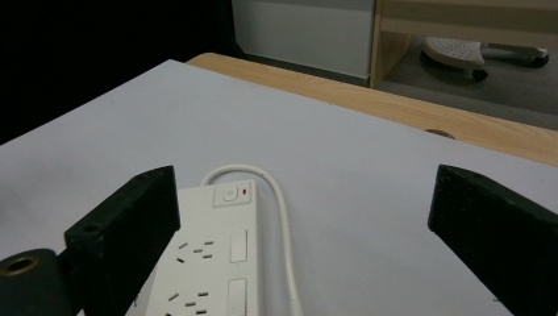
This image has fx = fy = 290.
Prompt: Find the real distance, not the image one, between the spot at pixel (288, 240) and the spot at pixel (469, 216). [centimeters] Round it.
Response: 18 cm.

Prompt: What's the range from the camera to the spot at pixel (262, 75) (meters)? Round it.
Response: 0.57 m.

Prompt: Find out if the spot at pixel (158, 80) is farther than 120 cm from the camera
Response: No.

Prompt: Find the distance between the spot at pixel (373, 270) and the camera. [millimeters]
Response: 237 mm.

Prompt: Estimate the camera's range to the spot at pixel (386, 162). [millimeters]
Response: 327 mm.

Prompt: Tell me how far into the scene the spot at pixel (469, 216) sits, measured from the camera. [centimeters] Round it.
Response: 8 cm.

